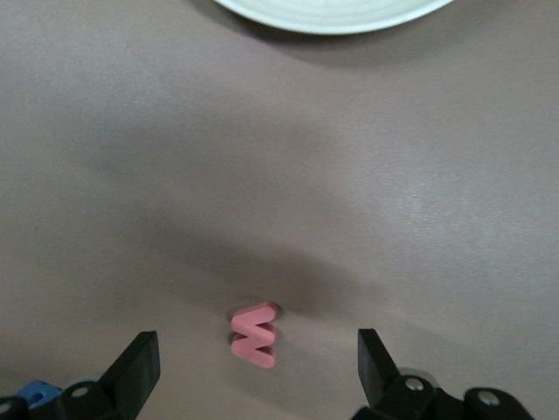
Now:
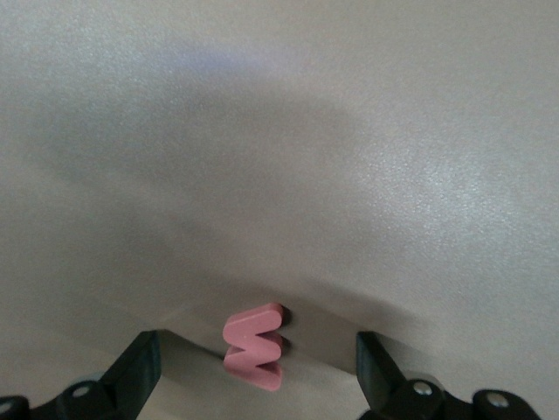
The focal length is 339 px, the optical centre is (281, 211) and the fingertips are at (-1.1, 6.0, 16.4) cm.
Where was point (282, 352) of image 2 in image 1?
[275, 338]
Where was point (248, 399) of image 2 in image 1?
[248, 374]
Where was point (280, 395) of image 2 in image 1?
[274, 371]
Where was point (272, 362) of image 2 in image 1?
[267, 346]
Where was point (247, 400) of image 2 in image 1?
[247, 375]
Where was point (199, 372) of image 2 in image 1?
[211, 353]
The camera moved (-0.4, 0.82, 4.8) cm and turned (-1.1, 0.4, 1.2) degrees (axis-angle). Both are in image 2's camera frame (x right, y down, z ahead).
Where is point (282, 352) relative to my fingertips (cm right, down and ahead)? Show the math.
Match in image 1: (275, 338)
Lens distortion: small
Without the rotation = (275, 338) rotated by (1.1, -0.4, -1.2) degrees = (275, 331)
Shift in y = 331 - 352 = -21 px
Pixels from centre = 331 - 211 = 120 px
Depth = (focal length × move down - pixels from centre × move ahead) / shift = (339 × 0.82 - 120 × 4.8) / (-21) = (277.98 - 576) / (-21) = -298.02 / (-21) = 14.2 cm
Right of the camera = (x - centre x) × depth / focal length = (282 - 281) × 14.2 / 339 = 0.0 cm
Down from the camera = (y - centre y) × depth / focal length = (352 - 211) × 14.2 / 339 = 5.9 cm
Offset = (right, down, depth) - fingertips = (0.0, 5.9, 14.2) - (-1.1, 6.0, 16.4) = (1.1, -0.1, -2.2) cm
Between the fingers? yes
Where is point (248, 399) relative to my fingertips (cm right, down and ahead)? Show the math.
Match in image 1: (248, 374)
Lens distortion: small
Without the rotation = (248, 374) rotated by (1.1, -0.4, -1.2) degrees = (249, 367)
Shift in y = 367 - 399 = -32 px
Pixels from centre = 367 - 211 = 156 px
Depth = (focal length × move down - pixels from centre × move ahead) / shift = (339 × 0.82 - 156 × 4.8) / (-32) = (277.98 - 748.8) / (-32) = -470.82 / (-32) = 14.7 cm
Right of the camera = (x - centre x) × depth / focal length = (248 - 281) × 14.7 / 339 = -1.4 cm
Down from the camera = (y - centre y) × depth / focal length = (399 - 211) × 14.7 / 339 = 8.2 cm
Offset = (right, down, depth) - fingertips = (-1.4, 8.2, 14.7) - (-1.1, 6.0, 16.4) = (-0.3, 2.2, -1.7) cm
Between the fingers? no
